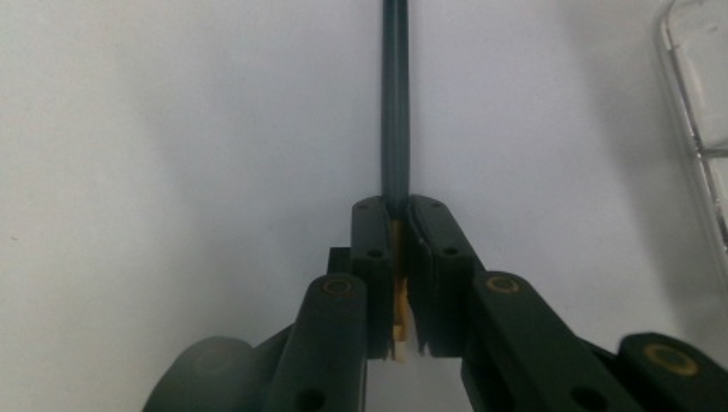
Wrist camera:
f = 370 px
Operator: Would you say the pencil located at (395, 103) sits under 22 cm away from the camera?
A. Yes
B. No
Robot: A
